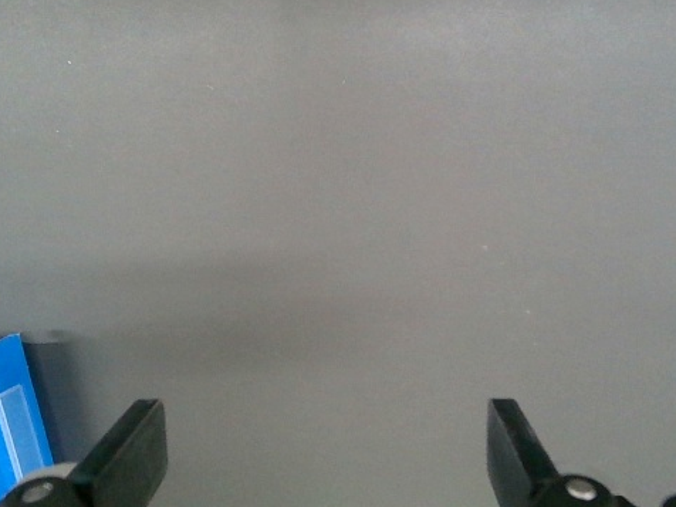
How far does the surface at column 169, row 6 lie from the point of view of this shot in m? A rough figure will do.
0.51 meters
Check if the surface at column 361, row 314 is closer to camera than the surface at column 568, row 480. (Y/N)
N
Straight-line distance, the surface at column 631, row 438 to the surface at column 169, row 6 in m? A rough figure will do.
0.67 meters
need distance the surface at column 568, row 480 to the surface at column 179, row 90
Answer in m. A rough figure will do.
0.51 meters
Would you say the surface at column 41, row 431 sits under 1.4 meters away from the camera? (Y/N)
Y
